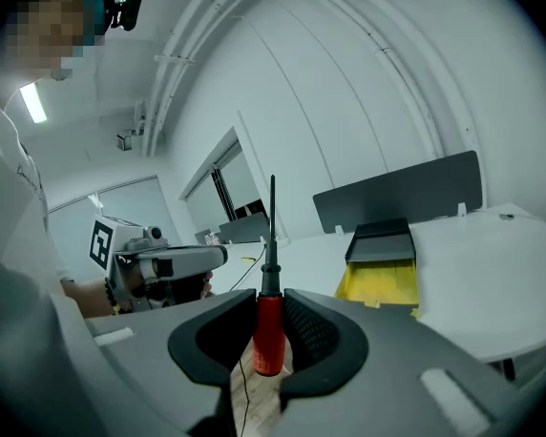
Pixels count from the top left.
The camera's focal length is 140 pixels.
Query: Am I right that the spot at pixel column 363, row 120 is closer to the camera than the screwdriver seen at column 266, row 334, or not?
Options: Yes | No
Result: No
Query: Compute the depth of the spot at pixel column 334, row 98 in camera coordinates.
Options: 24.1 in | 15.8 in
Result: 24.1 in
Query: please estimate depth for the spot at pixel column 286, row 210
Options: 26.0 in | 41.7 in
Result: 41.7 in
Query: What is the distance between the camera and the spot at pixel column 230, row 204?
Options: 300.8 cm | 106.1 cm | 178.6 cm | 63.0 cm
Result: 178.6 cm
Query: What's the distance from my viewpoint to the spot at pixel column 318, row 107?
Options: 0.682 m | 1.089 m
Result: 0.682 m
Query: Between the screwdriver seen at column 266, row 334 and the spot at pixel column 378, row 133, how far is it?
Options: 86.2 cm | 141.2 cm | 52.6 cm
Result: 86.2 cm
